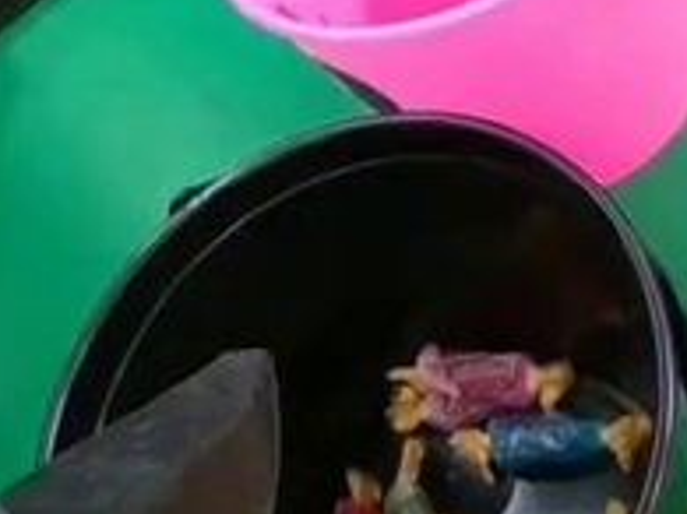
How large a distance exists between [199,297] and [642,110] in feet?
0.49

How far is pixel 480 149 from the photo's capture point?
26.4 centimetres

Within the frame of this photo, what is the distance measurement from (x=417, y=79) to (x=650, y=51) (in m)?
0.07

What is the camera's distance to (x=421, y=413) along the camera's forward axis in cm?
34.5

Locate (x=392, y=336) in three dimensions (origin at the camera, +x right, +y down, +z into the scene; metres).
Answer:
(0.015, 0.023, 0.339)

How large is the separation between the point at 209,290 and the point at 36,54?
29.7cm

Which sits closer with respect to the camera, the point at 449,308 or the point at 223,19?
the point at 449,308

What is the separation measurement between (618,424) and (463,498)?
0.05 meters

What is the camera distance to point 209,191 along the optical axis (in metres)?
0.29

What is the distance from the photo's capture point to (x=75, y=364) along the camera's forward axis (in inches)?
11.07

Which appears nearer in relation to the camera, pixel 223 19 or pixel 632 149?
pixel 632 149

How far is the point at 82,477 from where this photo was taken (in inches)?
3.21

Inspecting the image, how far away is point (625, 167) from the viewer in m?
0.37

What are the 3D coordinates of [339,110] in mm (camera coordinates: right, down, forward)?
(0, -58, 450)

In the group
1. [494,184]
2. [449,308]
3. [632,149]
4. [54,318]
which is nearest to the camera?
[494,184]

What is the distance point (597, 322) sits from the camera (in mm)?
304

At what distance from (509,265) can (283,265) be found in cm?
6.0

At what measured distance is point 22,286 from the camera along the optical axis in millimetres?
481

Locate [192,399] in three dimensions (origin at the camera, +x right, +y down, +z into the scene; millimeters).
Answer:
(-12, 12, 96)

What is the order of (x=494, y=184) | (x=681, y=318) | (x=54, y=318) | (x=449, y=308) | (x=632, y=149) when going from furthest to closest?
(x=54, y=318) > (x=632, y=149) > (x=449, y=308) > (x=494, y=184) > (x=681, y=318)

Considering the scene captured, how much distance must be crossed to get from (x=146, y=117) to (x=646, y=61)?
241 mm

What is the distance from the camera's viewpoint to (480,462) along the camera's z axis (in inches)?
13.07
